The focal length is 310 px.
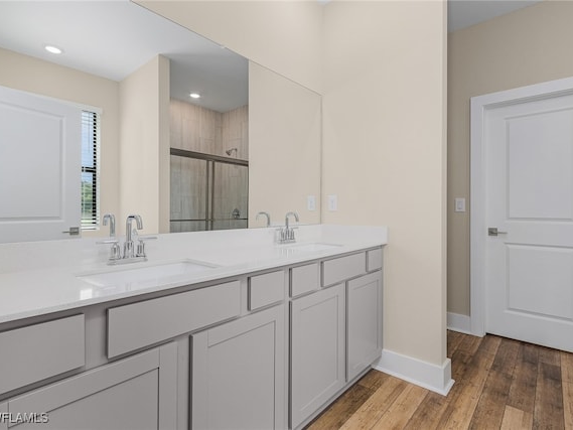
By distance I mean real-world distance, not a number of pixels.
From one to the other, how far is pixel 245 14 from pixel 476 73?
81.3 inches

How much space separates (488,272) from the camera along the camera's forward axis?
8.54 feet

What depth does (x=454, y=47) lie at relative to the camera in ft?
9.07

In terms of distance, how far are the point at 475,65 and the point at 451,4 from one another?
560 mm

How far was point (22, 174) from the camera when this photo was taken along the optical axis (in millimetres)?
1133

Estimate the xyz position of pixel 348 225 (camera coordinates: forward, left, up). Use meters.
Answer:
(2.27, -0.47, -0.08)

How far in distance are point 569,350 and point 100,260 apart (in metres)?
3.17

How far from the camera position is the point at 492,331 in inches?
101

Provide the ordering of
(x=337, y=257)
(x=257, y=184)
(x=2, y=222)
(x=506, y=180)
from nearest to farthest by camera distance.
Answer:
(x=2, y=222)
(x=337, y=257)
(x=257, y=184)
(x=506, y=180)

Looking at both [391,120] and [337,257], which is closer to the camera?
[337,257]

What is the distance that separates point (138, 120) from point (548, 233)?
2.93m

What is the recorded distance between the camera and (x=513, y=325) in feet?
8.13

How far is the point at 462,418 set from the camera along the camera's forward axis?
1548mm

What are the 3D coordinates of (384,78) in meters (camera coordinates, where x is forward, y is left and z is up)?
(2.08, -0.68, 0.94)

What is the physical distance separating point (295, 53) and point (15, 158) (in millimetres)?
1814

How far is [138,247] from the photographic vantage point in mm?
1354

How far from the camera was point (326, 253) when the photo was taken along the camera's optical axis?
156 centimetres

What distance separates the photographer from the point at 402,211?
199cm

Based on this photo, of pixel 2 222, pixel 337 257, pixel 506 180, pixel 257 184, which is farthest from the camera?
pixel 506 180

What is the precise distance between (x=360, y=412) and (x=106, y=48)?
2116 mm

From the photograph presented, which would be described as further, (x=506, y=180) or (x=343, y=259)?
(x=506, y=180)

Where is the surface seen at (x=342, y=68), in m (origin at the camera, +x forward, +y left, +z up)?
(2.32, -0.43, 1.12)

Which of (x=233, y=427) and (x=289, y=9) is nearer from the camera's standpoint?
(x=233, y=427)
